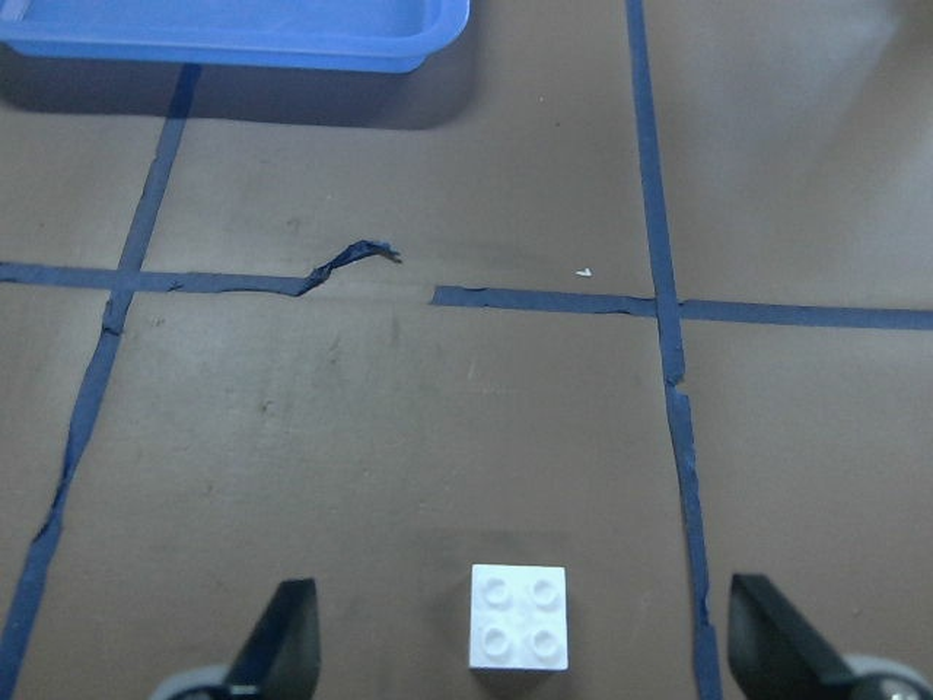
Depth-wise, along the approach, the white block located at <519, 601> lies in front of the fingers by 61mm.
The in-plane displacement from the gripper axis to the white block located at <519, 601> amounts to 5mm to the right and 32mm down.
